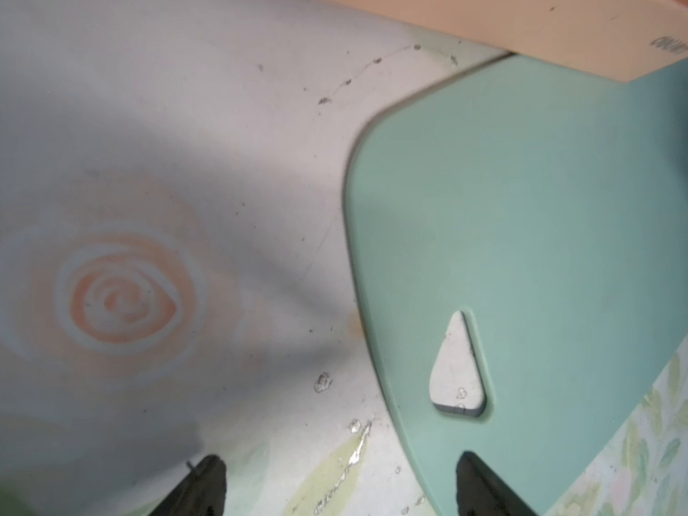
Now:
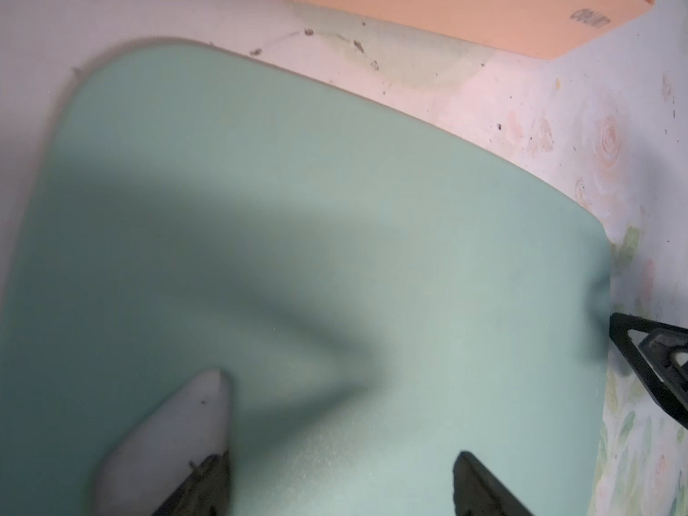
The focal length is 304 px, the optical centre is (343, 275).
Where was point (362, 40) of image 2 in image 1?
[457, 56]
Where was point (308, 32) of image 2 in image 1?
[416, 47]
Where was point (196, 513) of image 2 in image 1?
on the gripper
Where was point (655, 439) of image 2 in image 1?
out of view
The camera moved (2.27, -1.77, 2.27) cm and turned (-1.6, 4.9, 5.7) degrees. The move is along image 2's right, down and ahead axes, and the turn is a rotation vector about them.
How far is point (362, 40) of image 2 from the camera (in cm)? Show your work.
Same point in image 1: (457, 56)
Lens distortion: small, but non-square pixels can throw off triangulation
Depth by eye ≈ 11.4 cm
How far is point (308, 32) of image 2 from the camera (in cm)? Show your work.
Same point in image 1: (416, 47)
Lens distortion: small, but non-square pixels can throw off triangulation
Depth by eye ≈ 10.3 cm
